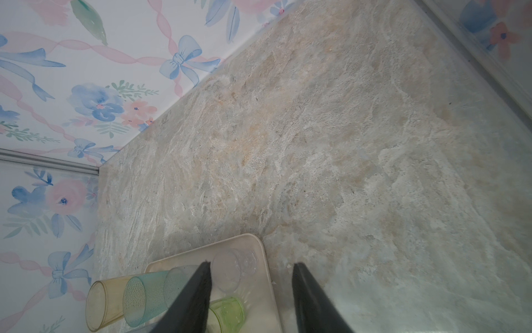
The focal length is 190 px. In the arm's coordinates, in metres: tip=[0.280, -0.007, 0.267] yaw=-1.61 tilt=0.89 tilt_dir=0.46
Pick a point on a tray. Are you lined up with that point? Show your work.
Tray: pixel (253, 292)
Where the gripper would land, going straight down: (333, 240)
Offset right in the picture ≈ -0.154 m
Offset up in the picture ≈ -0.094 m
Picture right, in the arm's axes = (cos(yaw), sin(yaw)) = (cos(-1.61), sin(-1.61)) = (-0.039, -0.999)
Picture up, in the arm's axes = (-sin(yaw), cos(yaw)) = (0.999, -0.039)
Move = offset right × picture right + offset up × picture up = -0.154 × (-0.039, -0.999) + (-0.094) × (0.999, -0.039) = (-0.088, 0.158) m
New position = tip + move = (0.280, -0.007) + (-0.088, 0.158) = (0.192, 0.151) m
Distance to move = √((-0.088)² + 0.158²) = 0.181 m
Lined up (within 0.02 m)? 0.181 ≥ 0.02, so no
